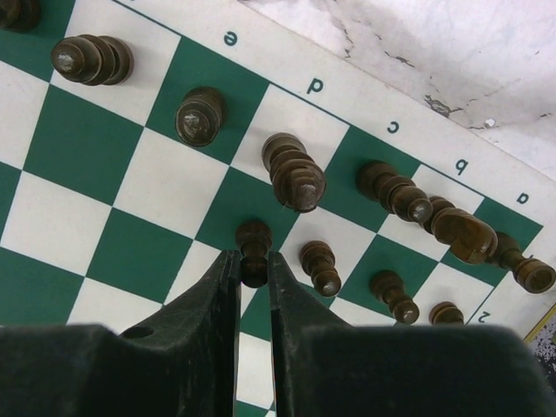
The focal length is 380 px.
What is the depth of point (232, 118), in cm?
15.1
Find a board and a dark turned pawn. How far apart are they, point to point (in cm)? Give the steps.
Board: at (69, 216), depth ≈ 15.9 cm
Dark turned pawn: at (387, 284), depth ≈ 17.6 cm
Gap across the image ≈ 14.3 cm
Depth gap = 17.6 − 15.9 = 1.7 cm
Total distance = √(gap across the image² + depth gap²) = √(14.3² + 1.7²) = 14.4 cm
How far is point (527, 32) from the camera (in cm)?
15.1
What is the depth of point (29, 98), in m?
0.141
